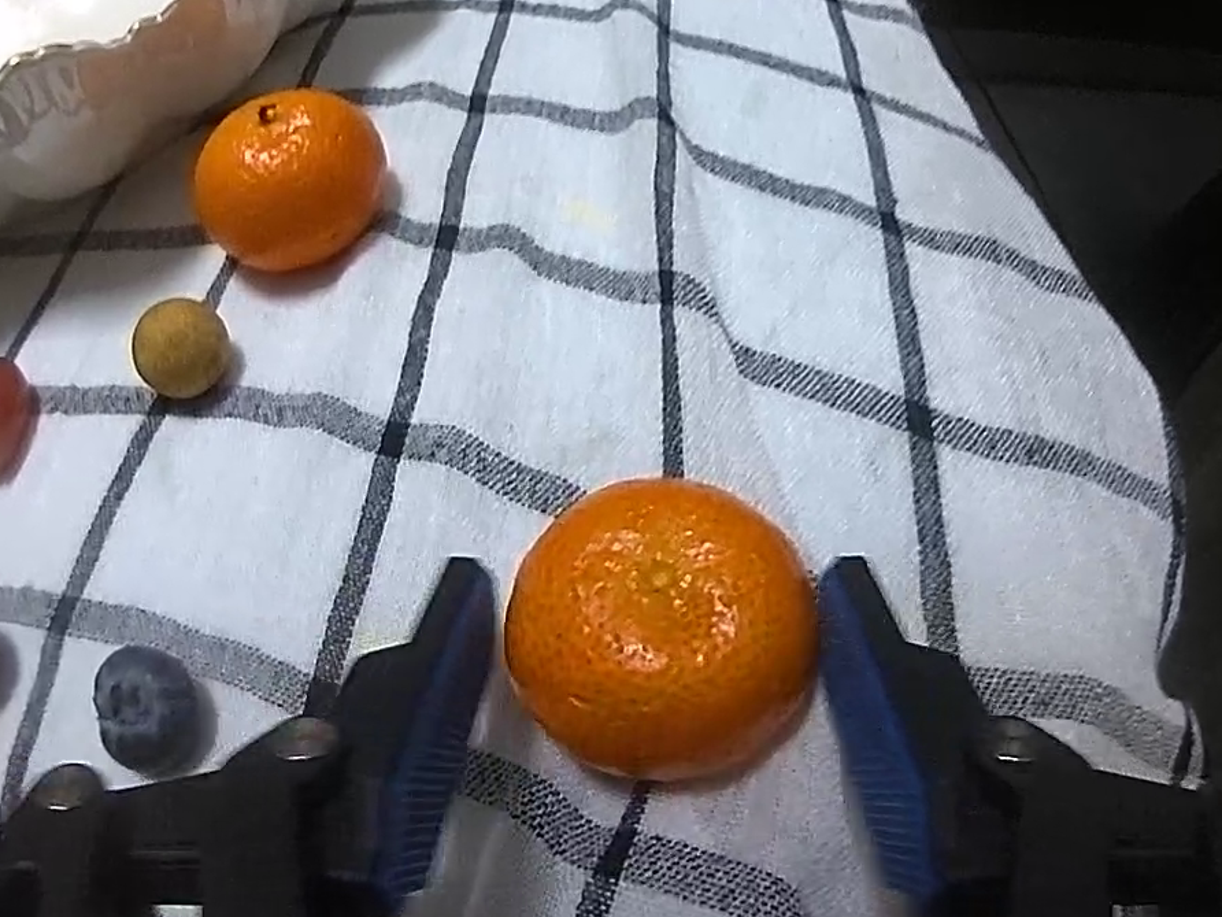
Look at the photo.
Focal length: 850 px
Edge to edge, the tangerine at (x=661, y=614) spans 4.1 cm.
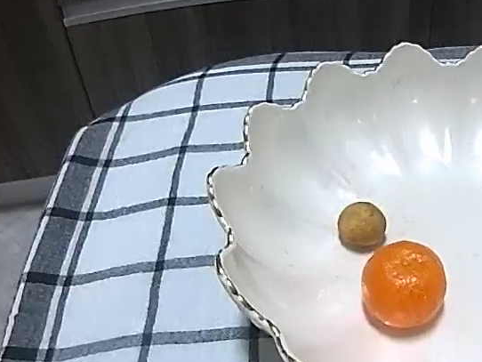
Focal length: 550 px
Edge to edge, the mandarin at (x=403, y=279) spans 4.3 cm.
